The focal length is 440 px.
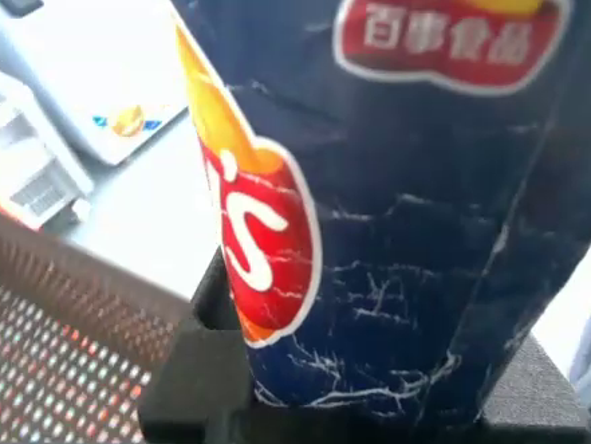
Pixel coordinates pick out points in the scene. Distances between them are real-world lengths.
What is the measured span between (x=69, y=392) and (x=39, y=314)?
0.07 meters

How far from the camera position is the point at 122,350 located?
31.1cm

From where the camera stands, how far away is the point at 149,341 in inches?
11.07

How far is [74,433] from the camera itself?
0.944ft

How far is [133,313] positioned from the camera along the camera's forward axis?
27.0 cm

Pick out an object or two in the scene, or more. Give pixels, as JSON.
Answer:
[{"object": "can", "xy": [410, 205]}]

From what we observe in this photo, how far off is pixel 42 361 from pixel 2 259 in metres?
0.08

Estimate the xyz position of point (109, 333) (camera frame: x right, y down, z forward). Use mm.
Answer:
(-131, 78, 307)

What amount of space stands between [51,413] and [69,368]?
0.102 ft

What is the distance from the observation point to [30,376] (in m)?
0.32

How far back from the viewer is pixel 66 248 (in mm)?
296

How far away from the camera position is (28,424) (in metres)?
0.30

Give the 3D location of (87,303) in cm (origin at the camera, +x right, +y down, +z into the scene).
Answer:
(-14.1, 5.6, 29.8)

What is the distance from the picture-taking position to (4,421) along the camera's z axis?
29.9cm
